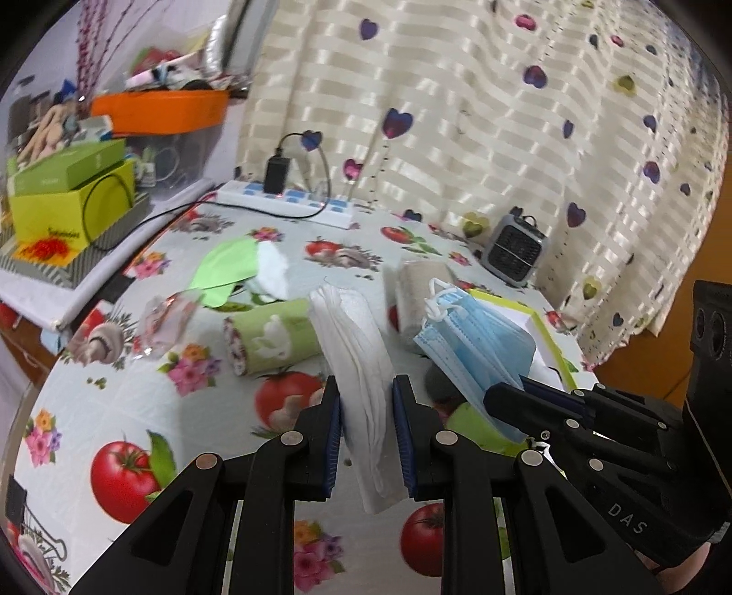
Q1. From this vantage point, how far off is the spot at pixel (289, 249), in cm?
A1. 39.2 cm or so.

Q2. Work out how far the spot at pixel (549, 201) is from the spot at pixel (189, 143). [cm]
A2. Approximately 84.6 cm.

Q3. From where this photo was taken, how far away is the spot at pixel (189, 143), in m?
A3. About 0.414 m from the camera.

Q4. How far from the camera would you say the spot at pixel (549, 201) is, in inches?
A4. The camera is 22.5 in from the spot at pixel (549, 201).

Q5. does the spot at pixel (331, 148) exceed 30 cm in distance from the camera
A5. yes

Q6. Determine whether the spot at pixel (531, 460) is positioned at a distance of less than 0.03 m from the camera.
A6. no

